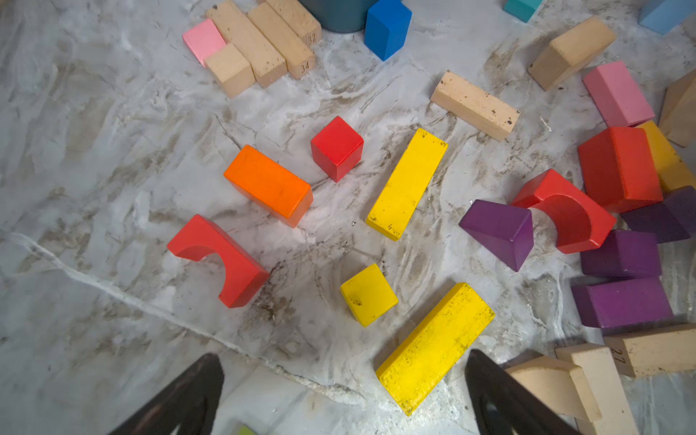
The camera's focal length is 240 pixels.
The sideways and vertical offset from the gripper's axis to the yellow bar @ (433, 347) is 60 millimeters right and 54 millimeters down.
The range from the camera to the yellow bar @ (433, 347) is 163 millimeters.
